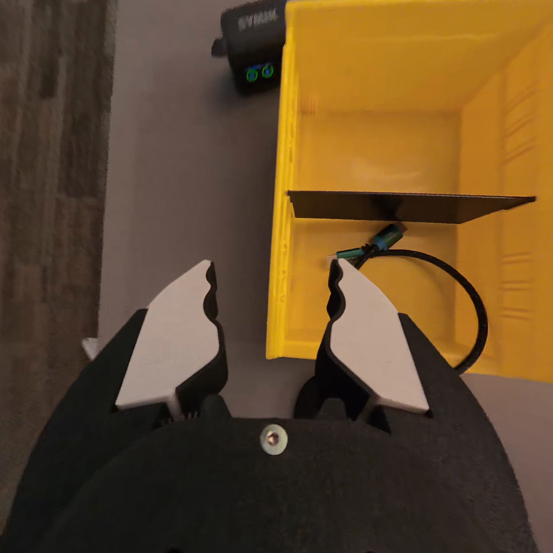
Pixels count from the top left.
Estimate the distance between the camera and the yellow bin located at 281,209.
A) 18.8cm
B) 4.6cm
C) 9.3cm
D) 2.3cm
A) 18.8cm

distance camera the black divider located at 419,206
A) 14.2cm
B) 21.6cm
B) 21.6cm

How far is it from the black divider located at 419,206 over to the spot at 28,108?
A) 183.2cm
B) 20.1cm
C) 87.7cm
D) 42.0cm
A) 183.2cm

